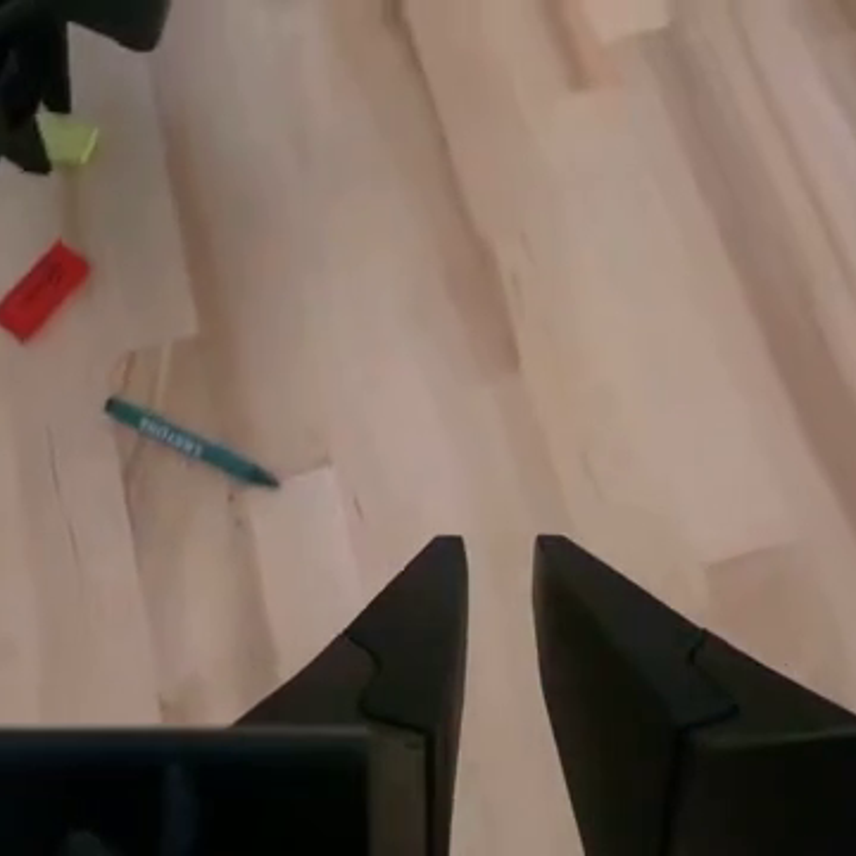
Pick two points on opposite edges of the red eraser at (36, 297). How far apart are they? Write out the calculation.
Actual span ≈ 4.8 cm
Opposite edges: (7, 329), (77, 254)
Apparent span = √((77 - 7)² + (329 - 254)²) = 103 px
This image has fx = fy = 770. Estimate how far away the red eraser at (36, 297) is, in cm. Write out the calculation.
Depth = focal length × actual span / apparent span = 770 × 4.8 / 103 = 35.9 cm
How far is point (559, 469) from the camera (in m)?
0.337
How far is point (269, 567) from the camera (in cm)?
32.8
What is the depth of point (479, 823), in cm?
29.6
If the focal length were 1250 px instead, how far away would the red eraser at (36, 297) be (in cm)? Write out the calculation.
Depth = focal length × actual span / apparent span = 1250 × 4.8 / 103 = 58.3 cm
